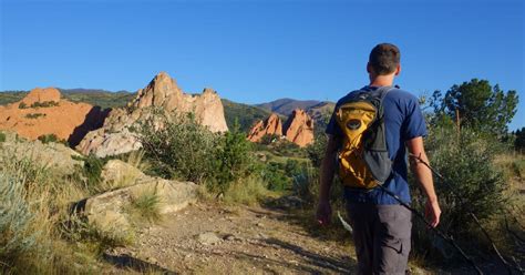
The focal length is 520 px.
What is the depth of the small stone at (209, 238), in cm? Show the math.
Edges: (197, 240), (221, 238)
Physical size ~ 29.6 cm
Apparent size = sqrt((221 - 197)**2 + (240 - 238)**2) = 24 px
Distance from the camera = focal length * physical size / apparent size = 520 * 29.6 / 24 = 641.3 cm
